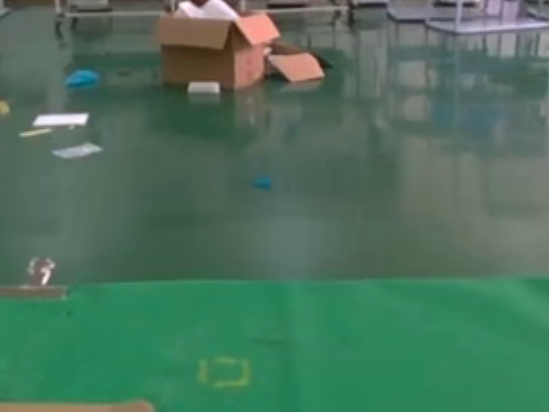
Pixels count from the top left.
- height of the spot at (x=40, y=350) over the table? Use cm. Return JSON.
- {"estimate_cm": 0}
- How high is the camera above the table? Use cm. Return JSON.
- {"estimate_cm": 36}
